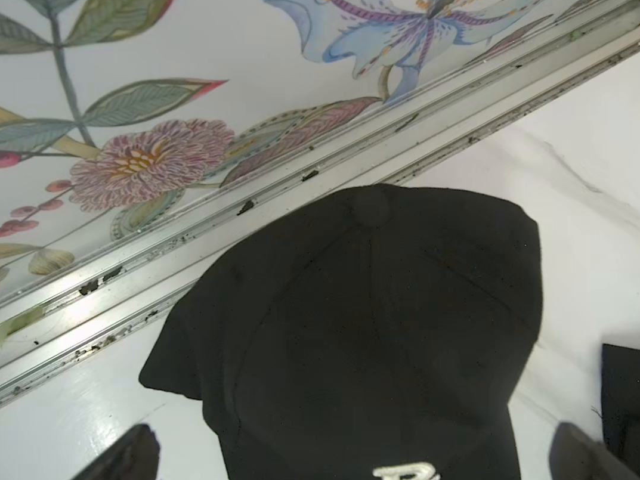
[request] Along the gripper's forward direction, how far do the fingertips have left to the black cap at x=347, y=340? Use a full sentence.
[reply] To be level with the black cap, the gripper must still advance 5.6 cm.
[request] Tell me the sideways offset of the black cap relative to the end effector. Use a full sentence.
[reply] The lateral offset of the black cap from the gripper fingertips is 0.4 cm left.
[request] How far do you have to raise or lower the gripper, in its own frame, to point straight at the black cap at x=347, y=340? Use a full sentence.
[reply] The TCP, moving up or down in the gripper's own frame to center on the black cap at x=347, y=340, needs to go 2.0 cm down.
